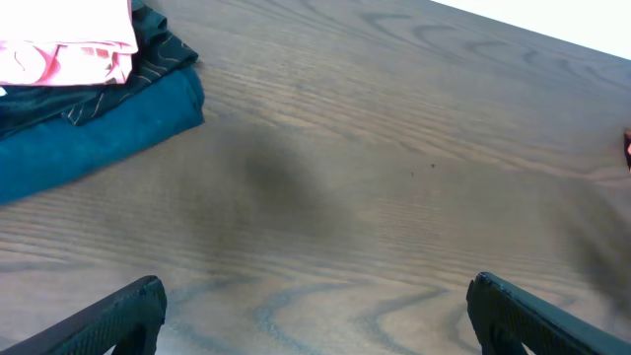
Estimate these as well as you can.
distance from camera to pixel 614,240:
47.0 cm
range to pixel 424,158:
44.0 cm
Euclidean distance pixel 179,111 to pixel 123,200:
10.6 cm
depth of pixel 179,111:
33.8 cm
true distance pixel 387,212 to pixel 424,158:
10.5 cm
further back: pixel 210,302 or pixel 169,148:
pixel 169,148
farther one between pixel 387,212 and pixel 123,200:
pixel 387,212
